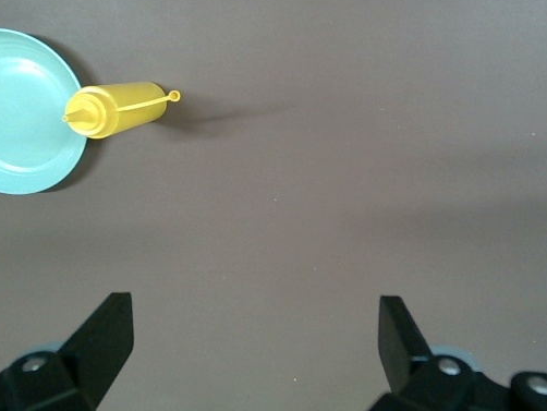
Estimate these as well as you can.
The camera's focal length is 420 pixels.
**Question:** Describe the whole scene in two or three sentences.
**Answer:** A yellow squeeze bottle lies on its side on a plain grey surface, with its nozzle end over the edge of a turquoise plate at the upper left. The two black fingers of a gripper reach in from the bottom corners. The rest of the surface is empty.

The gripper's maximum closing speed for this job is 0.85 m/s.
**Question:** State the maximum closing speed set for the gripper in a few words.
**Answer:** 0.85 m/s

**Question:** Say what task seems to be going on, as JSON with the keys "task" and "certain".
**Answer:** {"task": "possibly picking up the squeeze bottle or moving it on or off the plate", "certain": false}

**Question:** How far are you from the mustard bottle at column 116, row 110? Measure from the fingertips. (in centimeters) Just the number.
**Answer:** 28.1

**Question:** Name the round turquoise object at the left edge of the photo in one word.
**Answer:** Plate

